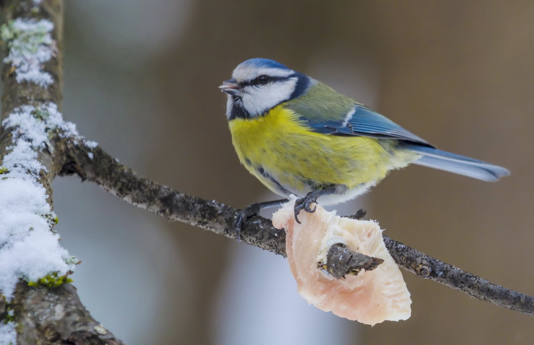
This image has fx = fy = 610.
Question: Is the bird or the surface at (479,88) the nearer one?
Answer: Pretty sure it's the bird.

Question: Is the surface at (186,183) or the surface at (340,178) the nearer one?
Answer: Pretty sure it's the surface at (340,178).

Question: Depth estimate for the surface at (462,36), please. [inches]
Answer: Roughly 13.8 inches.

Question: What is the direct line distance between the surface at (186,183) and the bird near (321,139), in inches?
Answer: My estimate is 5.1 inches.

